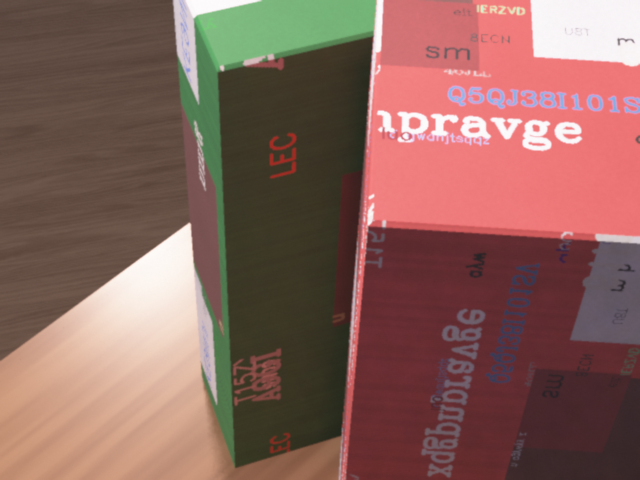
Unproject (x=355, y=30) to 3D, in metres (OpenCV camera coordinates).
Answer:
(0.008, -0.046, 0.300)

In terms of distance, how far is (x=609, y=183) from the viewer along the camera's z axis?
0.768ft

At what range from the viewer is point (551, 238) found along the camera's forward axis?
0.746 feet

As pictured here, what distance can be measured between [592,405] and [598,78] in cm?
6.5

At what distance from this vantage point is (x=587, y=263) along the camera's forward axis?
23.2cm

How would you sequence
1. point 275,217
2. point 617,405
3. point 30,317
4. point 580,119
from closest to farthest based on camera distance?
point 580,119 < point 617,405 < point 275,217 < point 30,317

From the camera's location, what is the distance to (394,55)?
25.2cm

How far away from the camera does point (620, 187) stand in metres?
0.23

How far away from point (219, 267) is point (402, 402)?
0.327 ft

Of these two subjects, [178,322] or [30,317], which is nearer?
[178,322]

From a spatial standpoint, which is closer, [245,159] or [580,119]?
[580,119]

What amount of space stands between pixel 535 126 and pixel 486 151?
1.1 cm

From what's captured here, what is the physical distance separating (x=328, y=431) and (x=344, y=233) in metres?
0.10

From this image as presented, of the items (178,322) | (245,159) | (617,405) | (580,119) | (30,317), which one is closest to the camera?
(580,119)

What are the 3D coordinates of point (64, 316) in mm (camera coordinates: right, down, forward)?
(-88, 26, 466)

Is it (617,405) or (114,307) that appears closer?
(617,405)

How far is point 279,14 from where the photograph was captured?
0.30m

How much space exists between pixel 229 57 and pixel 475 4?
0.195 ft

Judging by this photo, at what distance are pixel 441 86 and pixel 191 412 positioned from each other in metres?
0.22

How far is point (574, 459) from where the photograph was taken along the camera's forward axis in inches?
11.21

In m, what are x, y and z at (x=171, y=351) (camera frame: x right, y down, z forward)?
(-0.050, 0.038, 0.458)

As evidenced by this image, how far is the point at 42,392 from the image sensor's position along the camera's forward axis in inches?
17.58

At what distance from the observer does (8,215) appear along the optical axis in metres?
2.08
